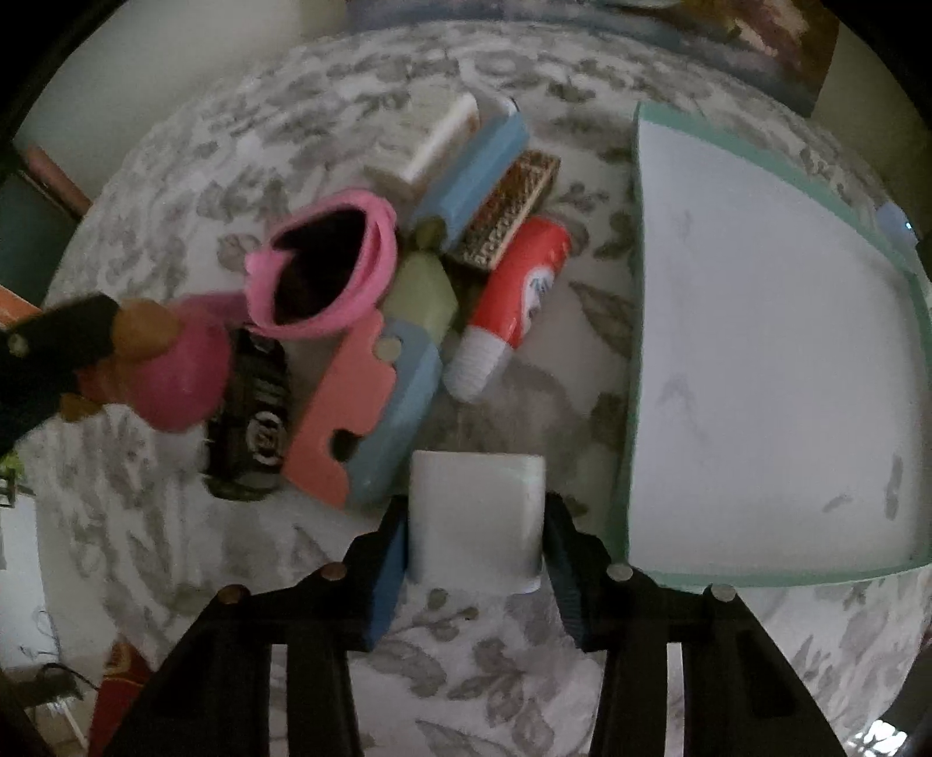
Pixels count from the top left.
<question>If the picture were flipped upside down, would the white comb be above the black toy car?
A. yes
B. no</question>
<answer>B</answer>
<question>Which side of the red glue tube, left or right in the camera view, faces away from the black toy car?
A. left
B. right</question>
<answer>B</answer>
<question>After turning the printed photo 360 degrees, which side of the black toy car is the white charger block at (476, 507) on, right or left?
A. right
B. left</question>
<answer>A</answer>
